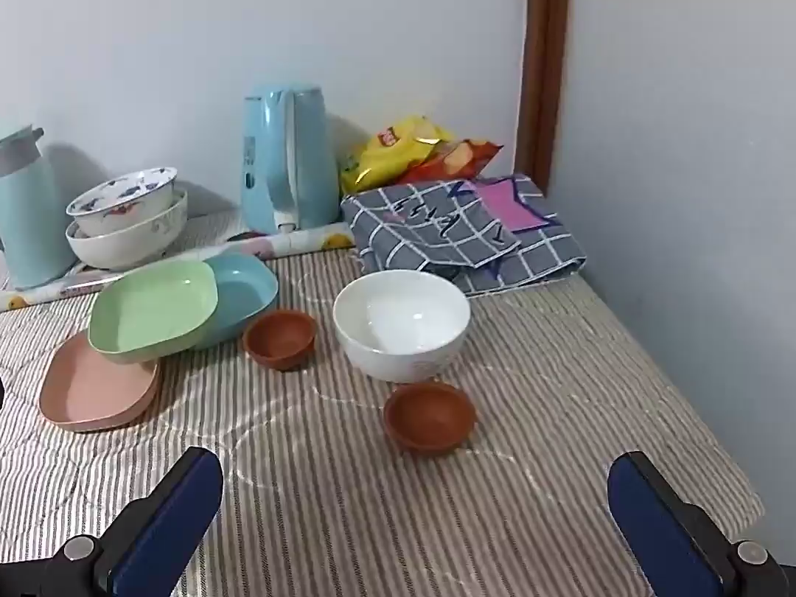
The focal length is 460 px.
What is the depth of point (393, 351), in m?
0.435
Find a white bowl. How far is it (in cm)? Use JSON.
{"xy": [400, 323], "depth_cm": 44.8}
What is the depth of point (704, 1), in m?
0.351
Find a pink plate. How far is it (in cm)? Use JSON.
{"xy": [89, 393], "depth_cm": 37.6}
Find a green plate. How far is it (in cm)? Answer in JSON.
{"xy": [155, 310], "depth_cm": 43.3}
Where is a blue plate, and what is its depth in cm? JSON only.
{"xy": [249, 287], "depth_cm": 51.5}
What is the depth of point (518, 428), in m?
0.377
